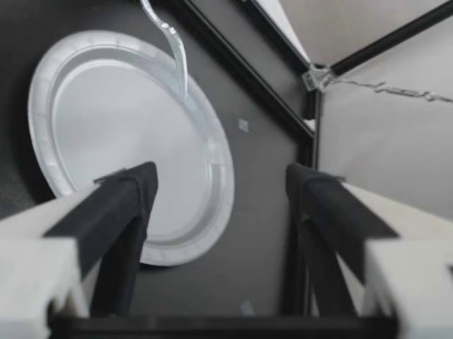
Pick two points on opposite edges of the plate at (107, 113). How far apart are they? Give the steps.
True size ≈ 25.9 cm
Opposite edges: (37, 67), (229, 215)
Apparent size = √((229 - 37)² + (215 - 67)²) = 242 px
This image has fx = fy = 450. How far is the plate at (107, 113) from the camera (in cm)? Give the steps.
Depth = focal length · true size / apparent size = 450 · 25.9 / 242 = 48.2 cm
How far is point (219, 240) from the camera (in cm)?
52.3
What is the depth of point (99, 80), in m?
0.468
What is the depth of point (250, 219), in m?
0.585
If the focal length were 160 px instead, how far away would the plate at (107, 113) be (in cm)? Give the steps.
Depth = focal length · true size / apparent size = 160 · 25.9 / 242 = 17.1 cm
